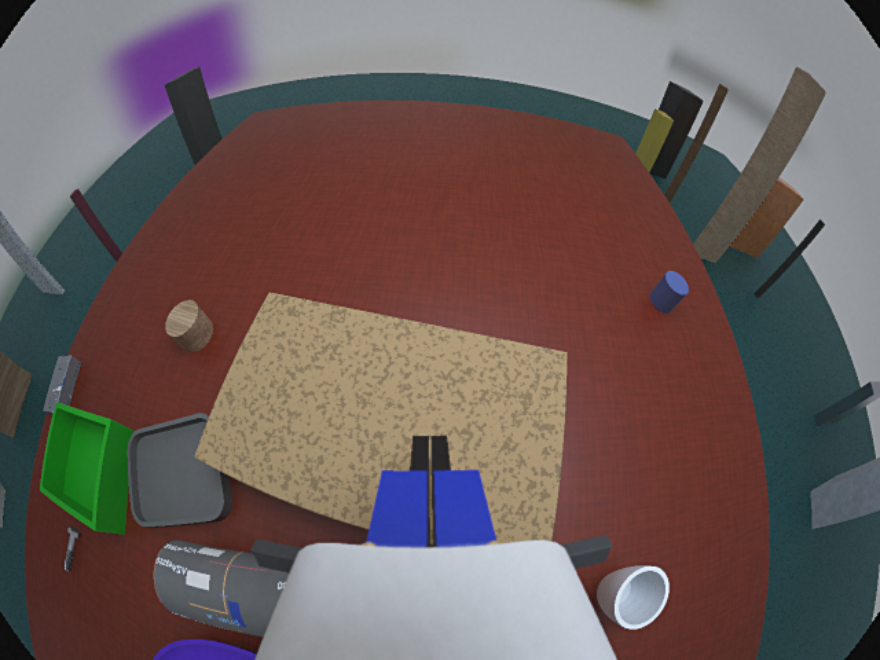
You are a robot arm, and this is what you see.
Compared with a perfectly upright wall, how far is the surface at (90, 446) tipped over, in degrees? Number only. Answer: 90
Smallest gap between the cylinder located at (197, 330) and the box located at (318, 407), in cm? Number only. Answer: 9.2
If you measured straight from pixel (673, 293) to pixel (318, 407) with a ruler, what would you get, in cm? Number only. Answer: 38.4
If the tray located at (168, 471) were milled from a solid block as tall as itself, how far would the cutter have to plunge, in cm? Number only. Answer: 1.0
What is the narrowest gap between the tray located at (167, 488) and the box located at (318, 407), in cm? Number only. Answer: 0.5
